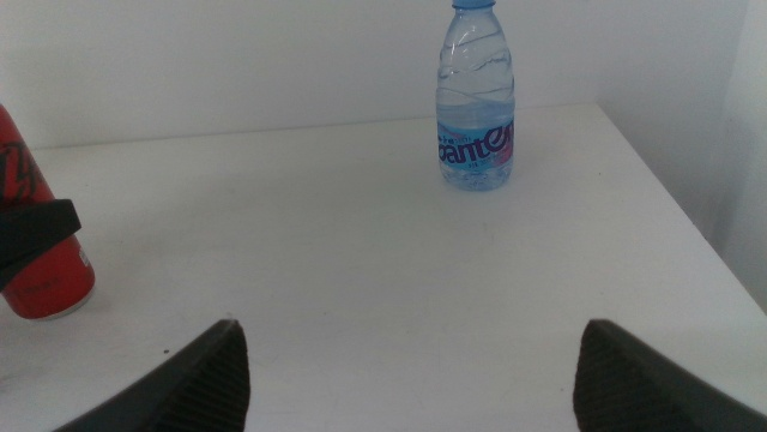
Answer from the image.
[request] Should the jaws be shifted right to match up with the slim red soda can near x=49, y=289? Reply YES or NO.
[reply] NO
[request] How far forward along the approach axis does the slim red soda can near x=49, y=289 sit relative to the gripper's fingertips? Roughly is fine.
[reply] 22 cm
